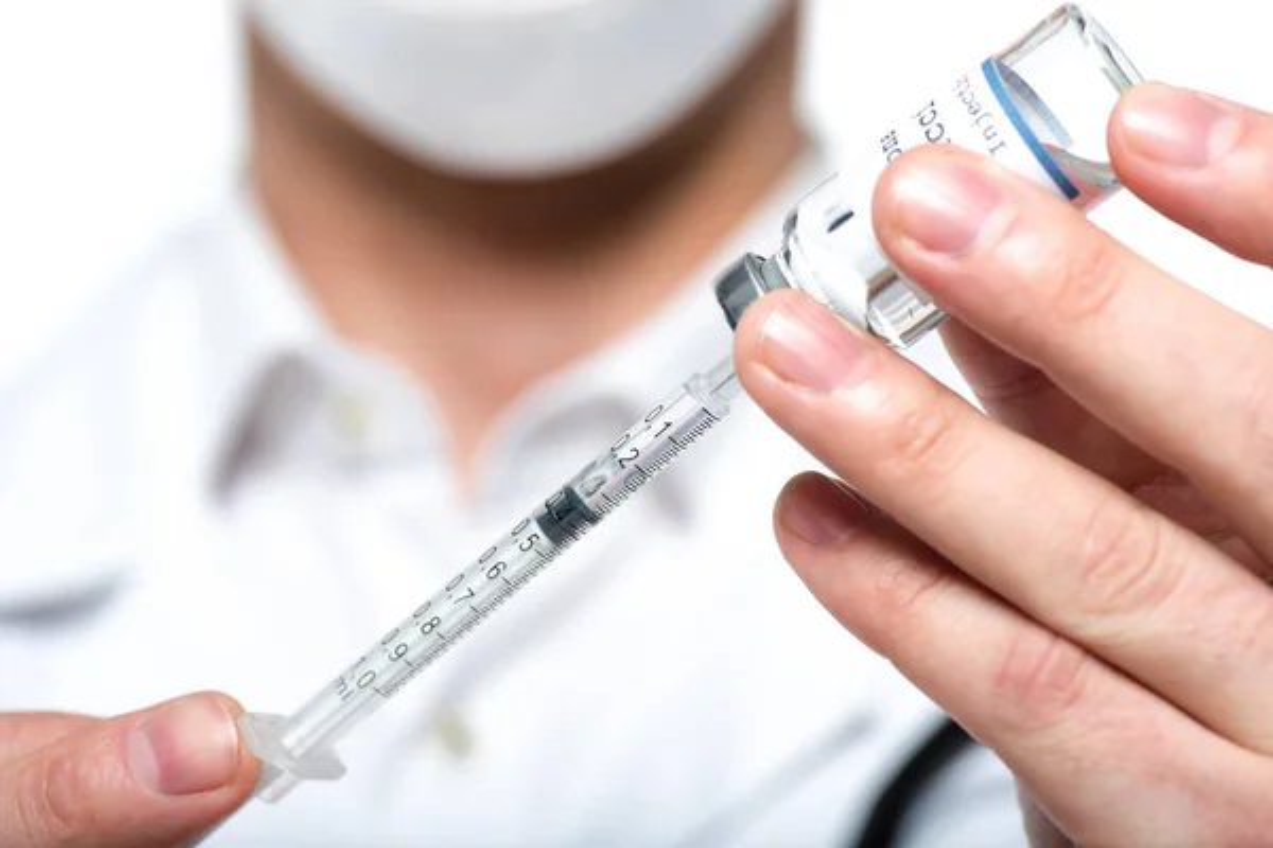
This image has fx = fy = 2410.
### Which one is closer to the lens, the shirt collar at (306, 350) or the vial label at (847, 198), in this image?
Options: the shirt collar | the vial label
the vial label

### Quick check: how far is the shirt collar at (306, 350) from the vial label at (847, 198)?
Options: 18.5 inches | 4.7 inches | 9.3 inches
9.3 inches

